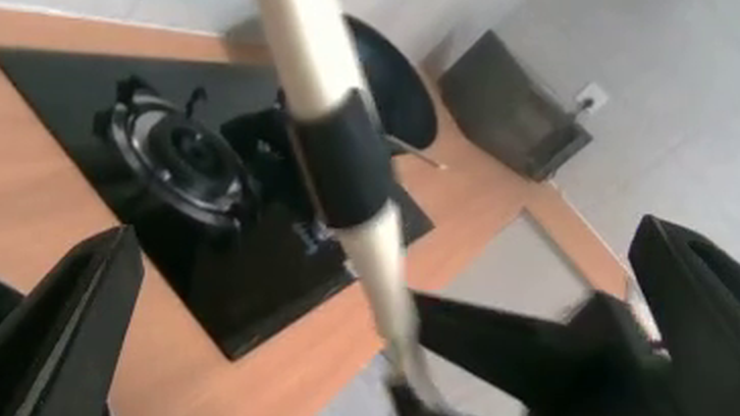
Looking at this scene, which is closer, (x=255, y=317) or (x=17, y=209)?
(x=17, y=209)

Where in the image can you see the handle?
(339,164)

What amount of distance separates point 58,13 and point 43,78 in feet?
0.414

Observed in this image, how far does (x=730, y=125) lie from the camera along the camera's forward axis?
1623 millimetres

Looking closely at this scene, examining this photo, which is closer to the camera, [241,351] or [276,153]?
[241,351]

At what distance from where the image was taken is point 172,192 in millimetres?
667

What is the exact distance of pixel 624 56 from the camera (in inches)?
66.32

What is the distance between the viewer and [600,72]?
1.710m

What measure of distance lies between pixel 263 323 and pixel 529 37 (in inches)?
52.44

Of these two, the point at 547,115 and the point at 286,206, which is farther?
the point at 547,115

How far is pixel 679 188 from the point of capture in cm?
167.9

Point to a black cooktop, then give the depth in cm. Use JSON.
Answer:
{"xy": [200, 184], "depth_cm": 69.6}

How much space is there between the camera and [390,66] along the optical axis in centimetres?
103.5

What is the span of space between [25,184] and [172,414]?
234mm

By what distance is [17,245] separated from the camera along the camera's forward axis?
49.9cm

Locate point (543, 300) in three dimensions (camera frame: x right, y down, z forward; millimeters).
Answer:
(392, 212, 1512)

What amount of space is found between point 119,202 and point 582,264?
3.759 feet

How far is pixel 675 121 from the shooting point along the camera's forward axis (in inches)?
65.53

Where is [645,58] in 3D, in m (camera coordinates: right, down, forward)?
(0.663, -0.360, 1.668)
